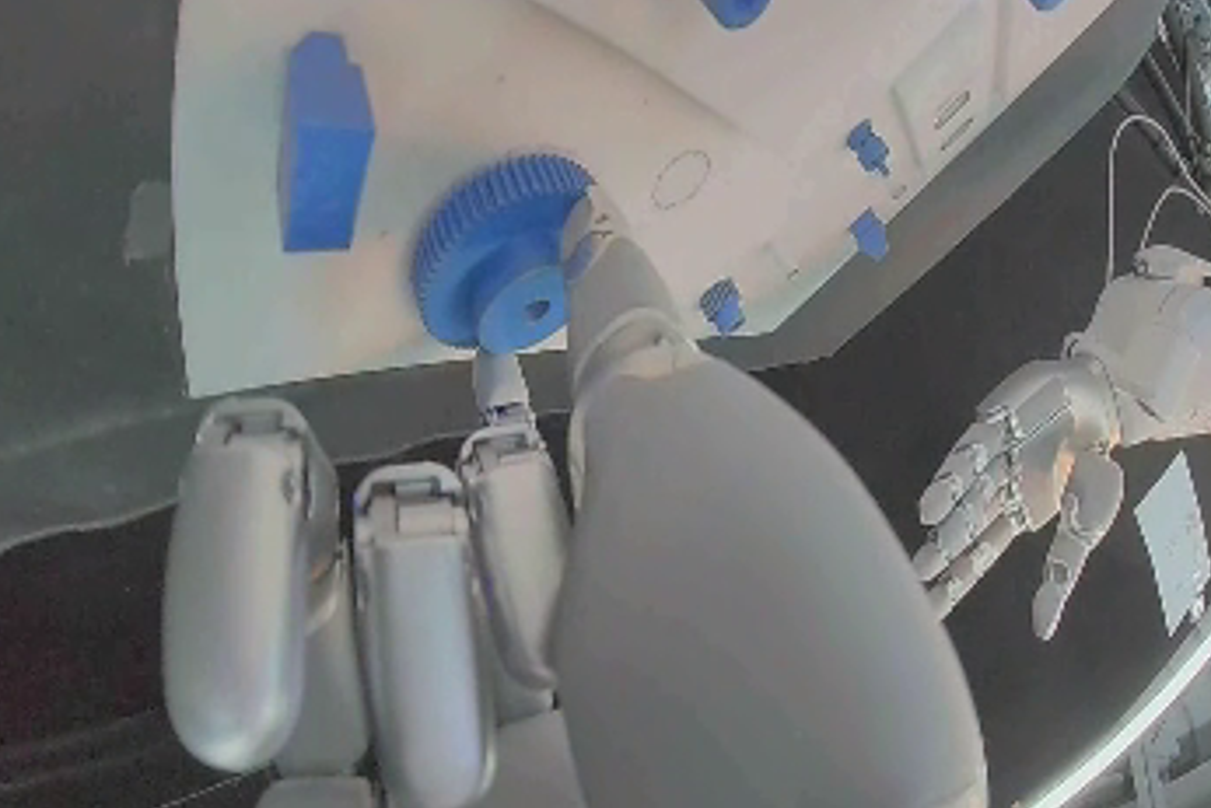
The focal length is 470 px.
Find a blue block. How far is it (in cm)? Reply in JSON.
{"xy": [323, 134], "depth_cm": 5.6}
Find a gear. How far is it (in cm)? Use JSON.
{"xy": [505, 246], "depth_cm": 11.9}
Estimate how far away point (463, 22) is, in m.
0.078
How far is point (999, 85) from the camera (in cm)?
20.2
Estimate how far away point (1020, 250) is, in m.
0.582
